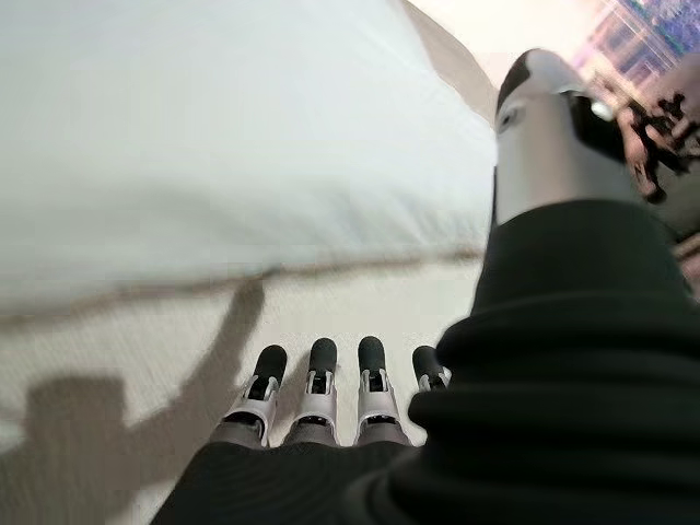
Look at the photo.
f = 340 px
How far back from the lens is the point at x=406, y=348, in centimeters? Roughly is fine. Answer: 23 cm
